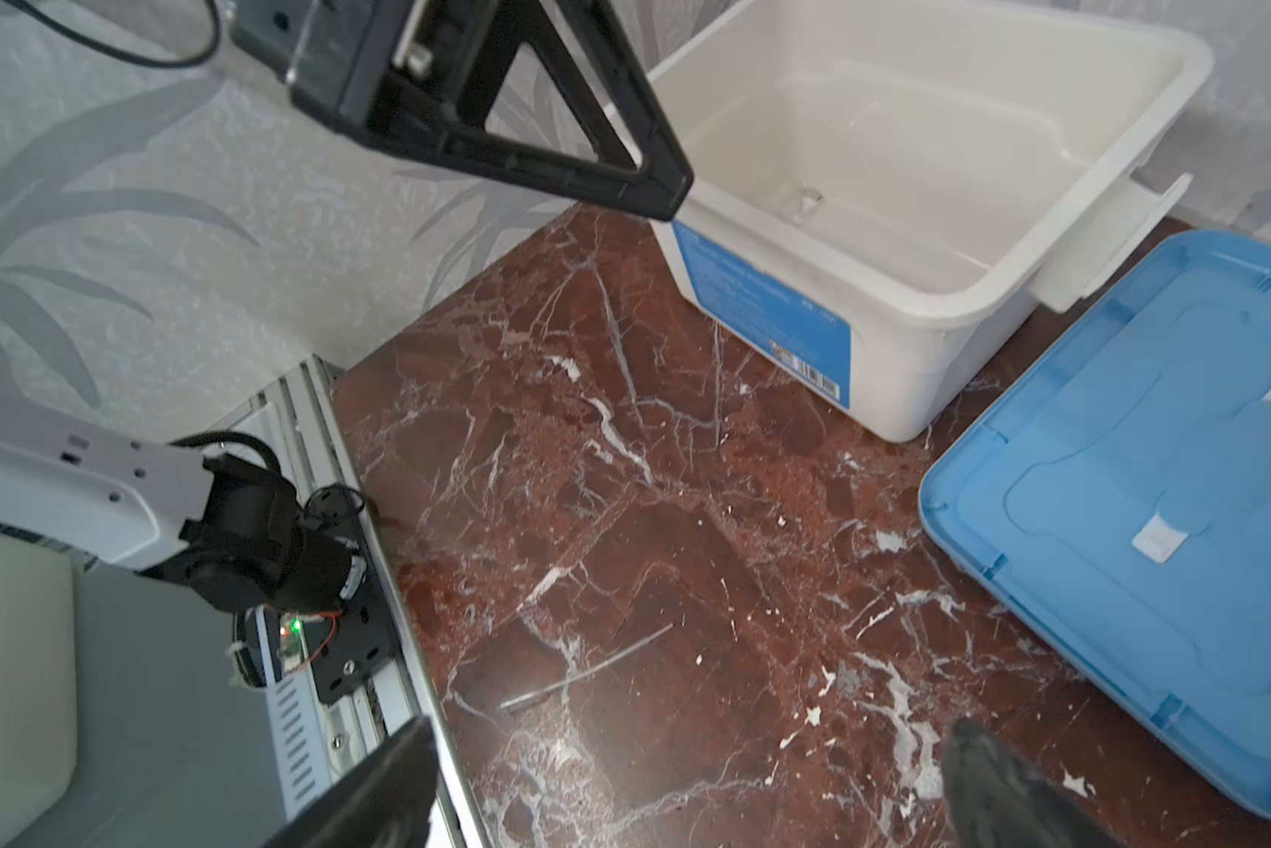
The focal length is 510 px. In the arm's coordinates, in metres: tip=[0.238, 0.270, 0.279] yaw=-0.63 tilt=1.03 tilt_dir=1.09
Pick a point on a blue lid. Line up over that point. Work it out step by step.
Blue lid: pixel (1177, 499)
Going straight down, the gripper lands at: (785, 767)
Offset right in the picture ≈ 0.268 m
Offset up in the picture ≈ 0.136 m
Picture right, in the arm's axes = (cos(yaw), sin(yaw)) = (cos(-0.63), sin(-0.63)) = (0.808, -0.589)
Picture up, in the arm's axes = (-sin(yaw), cos(yaw)) = (0.589, 0.808)
Move = offset right × picture right + offset up × picture up = 0.268 × (0.808, -0.589) + 0.136 × (0.589, 0.808) = (0.297, -0.048) m
Target = tip + move = (0.238, 0.270) + (0.297, -0.048) = (0.535, 0.222) m
Distance to move = √(0.297² + (-0.048)²) = 0.301 m
Lined up to begin with (within 0.02 m)? 0.301 ≥ 0.02, so no
